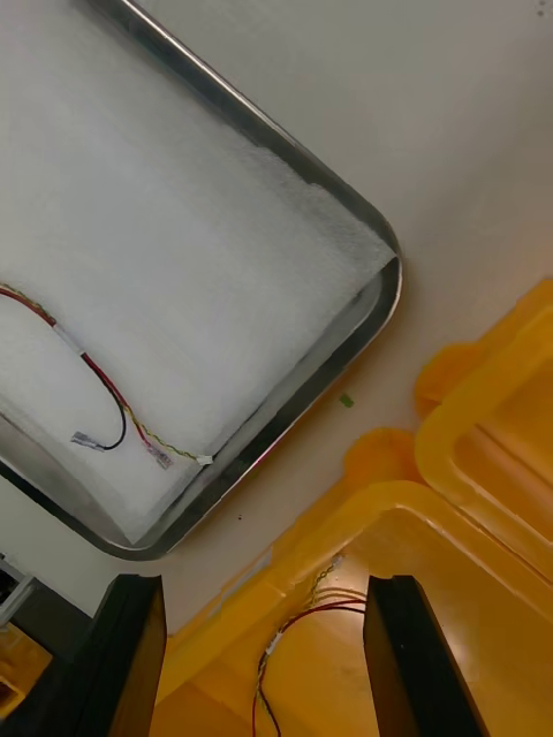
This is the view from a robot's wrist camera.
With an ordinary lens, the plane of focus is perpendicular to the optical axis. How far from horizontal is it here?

23 degrees

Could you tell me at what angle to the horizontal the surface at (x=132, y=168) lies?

2 degrees

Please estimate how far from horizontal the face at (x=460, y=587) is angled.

2 degrees

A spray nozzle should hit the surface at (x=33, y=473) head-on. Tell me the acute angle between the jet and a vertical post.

78 degrees

